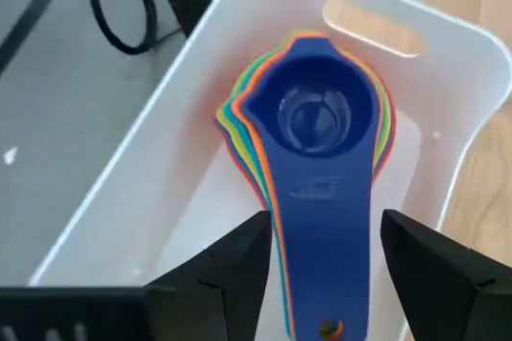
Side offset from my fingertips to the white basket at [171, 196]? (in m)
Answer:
0.088 m to the left.
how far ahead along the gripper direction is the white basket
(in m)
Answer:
0.070 m.
